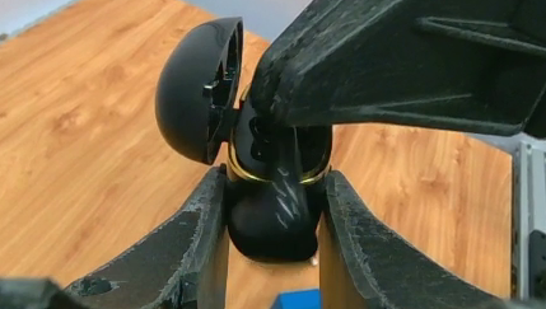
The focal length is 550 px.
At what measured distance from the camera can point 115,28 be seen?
2.642 feet

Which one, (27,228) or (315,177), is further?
(27,228)

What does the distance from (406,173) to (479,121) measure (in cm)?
64.0

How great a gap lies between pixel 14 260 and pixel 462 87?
483mm

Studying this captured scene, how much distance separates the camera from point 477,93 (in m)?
0.135

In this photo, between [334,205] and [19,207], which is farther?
[19,207]

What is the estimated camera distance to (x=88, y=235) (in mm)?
547

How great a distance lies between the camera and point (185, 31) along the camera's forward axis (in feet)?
2.810

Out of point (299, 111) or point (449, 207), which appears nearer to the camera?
point (299, 111)

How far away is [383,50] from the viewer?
108mm

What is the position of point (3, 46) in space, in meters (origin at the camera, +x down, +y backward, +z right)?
(-0.140, -0.706, -0.349)

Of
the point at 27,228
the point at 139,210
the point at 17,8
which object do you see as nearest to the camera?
the point at 27,228

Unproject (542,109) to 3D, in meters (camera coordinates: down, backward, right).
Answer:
(-0.012, -0.141, 0.070)

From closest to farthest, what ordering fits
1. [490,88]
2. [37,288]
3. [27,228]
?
[37,288] < [490,88] < [27,228]

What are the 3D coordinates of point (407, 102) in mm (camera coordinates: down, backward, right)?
(-12, -122, 30)

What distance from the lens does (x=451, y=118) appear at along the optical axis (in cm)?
13.1

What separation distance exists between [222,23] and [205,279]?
0.205 feet

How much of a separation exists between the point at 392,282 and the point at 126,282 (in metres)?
0.038

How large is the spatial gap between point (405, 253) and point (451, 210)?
676mm

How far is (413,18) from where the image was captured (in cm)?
10.8

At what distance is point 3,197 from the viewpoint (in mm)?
549

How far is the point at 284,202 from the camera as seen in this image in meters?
0.114

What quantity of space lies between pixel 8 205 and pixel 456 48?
52.6 centimetres
